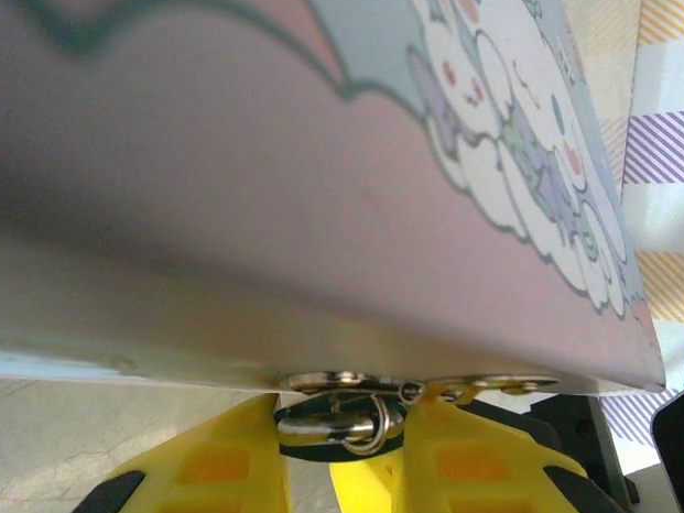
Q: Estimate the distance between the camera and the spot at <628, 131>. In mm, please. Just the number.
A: 574
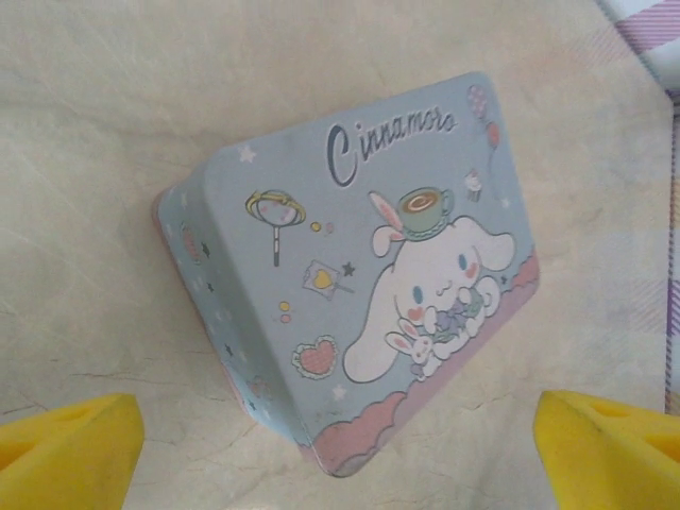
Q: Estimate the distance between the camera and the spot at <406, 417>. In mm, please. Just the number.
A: 176
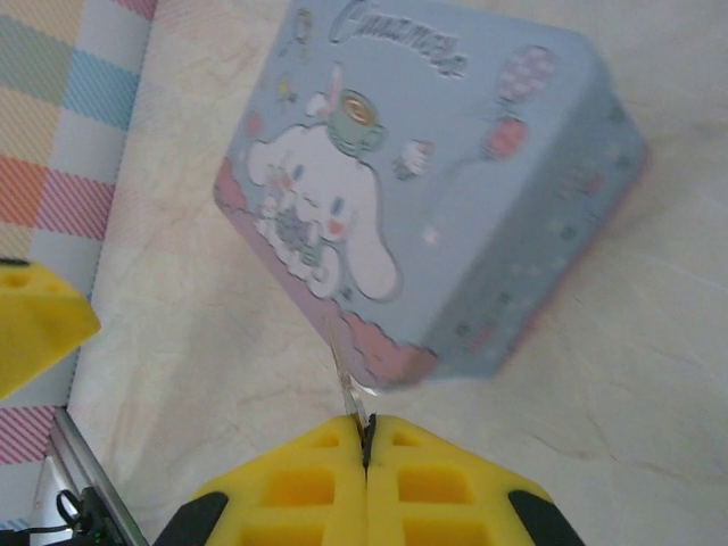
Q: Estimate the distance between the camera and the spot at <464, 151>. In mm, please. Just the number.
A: 142
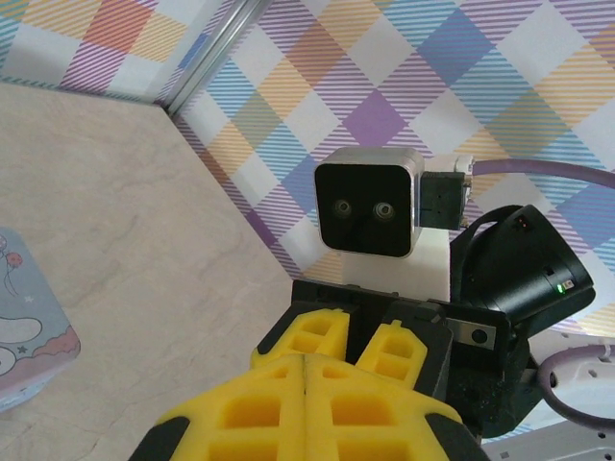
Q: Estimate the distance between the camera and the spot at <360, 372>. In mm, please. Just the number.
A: 79
